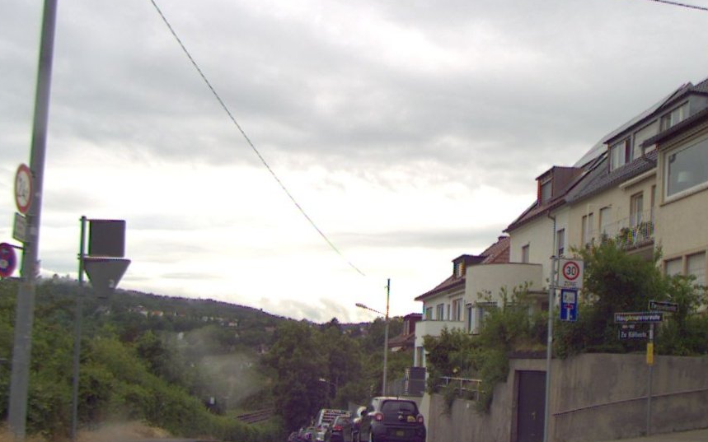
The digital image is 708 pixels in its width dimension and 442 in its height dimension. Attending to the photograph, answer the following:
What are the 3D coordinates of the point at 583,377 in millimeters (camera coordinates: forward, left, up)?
(18220, -5214, -3428)

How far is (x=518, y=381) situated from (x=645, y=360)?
5442 mm

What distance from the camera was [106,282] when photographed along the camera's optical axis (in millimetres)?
13178

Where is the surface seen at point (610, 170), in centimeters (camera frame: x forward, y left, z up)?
(2973, -922, 167)

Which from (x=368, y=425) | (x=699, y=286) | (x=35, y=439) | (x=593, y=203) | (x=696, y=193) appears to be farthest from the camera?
(x=593, y=203)

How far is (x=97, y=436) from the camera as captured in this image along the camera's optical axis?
1339 cm

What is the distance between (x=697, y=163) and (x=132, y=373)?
17918mm

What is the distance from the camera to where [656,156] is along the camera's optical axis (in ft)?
78.2

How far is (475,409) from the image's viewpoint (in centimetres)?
2525

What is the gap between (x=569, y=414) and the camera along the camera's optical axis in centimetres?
1836

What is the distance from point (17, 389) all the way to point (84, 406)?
22.5 feet

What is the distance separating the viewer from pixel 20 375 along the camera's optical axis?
1013 cm

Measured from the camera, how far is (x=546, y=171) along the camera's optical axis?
38701 mm

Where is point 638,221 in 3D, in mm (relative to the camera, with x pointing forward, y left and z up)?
(25218, -8738, -41)

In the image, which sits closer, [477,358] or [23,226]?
[23,226]

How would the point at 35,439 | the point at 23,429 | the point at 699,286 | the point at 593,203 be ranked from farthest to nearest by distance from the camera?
the point at 593,203, the point at 699,286, the point at 35,439, the point at 23,429

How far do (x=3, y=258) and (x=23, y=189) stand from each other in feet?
2.96

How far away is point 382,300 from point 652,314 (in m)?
25.3

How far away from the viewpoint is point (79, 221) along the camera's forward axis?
13270 mm

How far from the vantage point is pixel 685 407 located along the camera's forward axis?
16787mm

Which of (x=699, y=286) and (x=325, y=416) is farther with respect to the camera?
(x=325, y=416)

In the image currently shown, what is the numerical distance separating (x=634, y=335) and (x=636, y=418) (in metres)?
1.83

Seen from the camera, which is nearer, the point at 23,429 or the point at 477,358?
the point at 23,429
